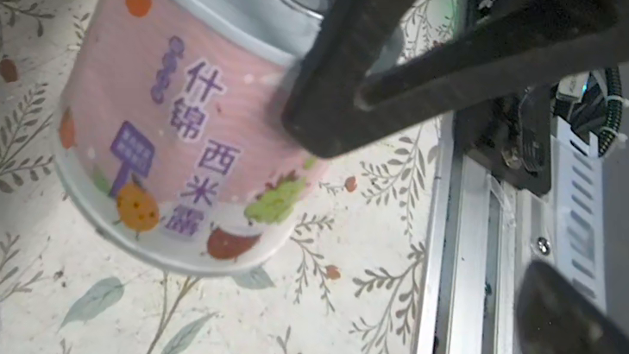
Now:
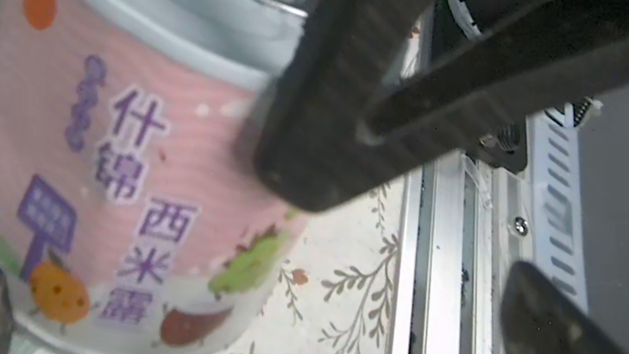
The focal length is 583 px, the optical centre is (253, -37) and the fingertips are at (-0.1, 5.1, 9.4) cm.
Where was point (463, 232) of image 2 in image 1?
[487, 248]
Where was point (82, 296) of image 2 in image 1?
[153, 210]
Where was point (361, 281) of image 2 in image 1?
[389, 282]
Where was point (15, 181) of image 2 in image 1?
[110, 125]
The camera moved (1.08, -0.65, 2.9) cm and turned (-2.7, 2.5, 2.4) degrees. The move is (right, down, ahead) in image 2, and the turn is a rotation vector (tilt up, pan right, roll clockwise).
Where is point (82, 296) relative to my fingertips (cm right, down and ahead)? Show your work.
Same point in image 1: (153, 210)
Lens distortion: small
Without the rotation = (153, 210) rotated by (2.7, -2.5, -2.4) degrees = (139, 184)
Disparity in y = 184 - 296 = -112 px
Pixels from centre = 184 - (-37) = 221 px
Depth = (focal length * move down - pixels from centre * move ahead) / disparity = (583 * (-0.65) - 221 * 2.9) / (-112) = (-378.95 - 640.9) / (-112) = -1019.85 / (-112) = 9.1 cm
Right of the camera: about -2.7 cm
Down from the camera: about 4.9 cm
From the fingertips = (right, down, depth) - fingertips = (-2.7, 4.9, 9.1) - (-0.1, 5.1, 9.4) = (-2.6, -0.2, -0.3) cm
Between the fingers? maybe
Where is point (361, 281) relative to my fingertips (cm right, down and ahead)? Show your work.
Same point in image 1: (389, 282)
Lens distortion: small
Without the rotation = (389, 282) rotated by (2.7, -2.5, -2.4) degrees = (372, 239)
Disparity in y = 239 - 281 = -42 px
Pixels from centre = 239 - (-37) = 276 px
Depth = (focal length * move down - pixels from centre * move ahead) / disparity = (583 * (-0.65) - 276 * 2.9) / (-42) = (-378.95 - 800.4) / (-42) = -1179.35 / (-42) = 28.1 cm
Right of the camera: about 5.2 cm
Down from the camera: about 14.4 cm
From the fingertips = (right, down, depth) - fingertips = (5.2, 14.4, 28.1) - (-0.1, 5.1, 9.4) = (5.3, 9.3, 18.7) cm
Between the fingers? no
